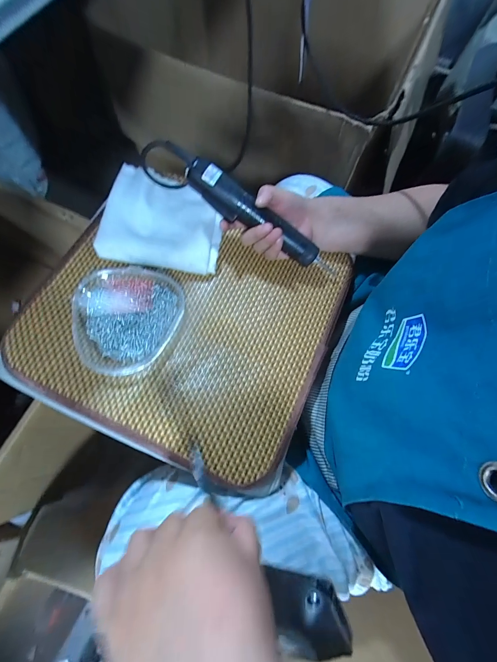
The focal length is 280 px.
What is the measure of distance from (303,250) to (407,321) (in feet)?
0.55

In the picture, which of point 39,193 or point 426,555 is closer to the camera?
point 426,555

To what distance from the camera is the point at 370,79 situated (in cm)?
74.9

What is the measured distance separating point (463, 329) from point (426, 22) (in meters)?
0.87

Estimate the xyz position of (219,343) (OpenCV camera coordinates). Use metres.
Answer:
(-0.039, 0.017, 0.390)

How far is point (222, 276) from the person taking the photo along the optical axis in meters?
0.41

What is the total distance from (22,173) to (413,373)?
1156 millimetres

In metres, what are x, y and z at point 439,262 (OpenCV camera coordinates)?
(0.185, -0.066, 0.274)

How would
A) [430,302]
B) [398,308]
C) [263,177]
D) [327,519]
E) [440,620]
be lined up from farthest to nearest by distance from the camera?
1. [263,177]
2. [327,519]
3. [398,308]
4. [430,302]
5. [440,620]

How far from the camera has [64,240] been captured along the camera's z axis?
0.67 m

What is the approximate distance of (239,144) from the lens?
0.59 meters

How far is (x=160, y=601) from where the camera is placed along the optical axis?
0.15m

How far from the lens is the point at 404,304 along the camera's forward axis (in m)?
0.29

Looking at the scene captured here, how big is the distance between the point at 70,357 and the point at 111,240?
169 mm

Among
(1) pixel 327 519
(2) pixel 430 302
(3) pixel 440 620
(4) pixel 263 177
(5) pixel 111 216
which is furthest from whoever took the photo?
(4) pixel 263 177

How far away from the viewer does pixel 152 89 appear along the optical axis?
0.62 meters

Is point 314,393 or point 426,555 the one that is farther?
point 314,393

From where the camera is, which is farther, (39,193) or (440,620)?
(39,193)

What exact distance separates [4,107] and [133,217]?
73.5cm

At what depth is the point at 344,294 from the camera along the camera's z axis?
427mm

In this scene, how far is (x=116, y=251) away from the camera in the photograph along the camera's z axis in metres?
0.40

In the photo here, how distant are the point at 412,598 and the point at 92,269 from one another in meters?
0.48

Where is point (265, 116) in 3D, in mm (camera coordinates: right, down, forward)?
(31, -379, 502)
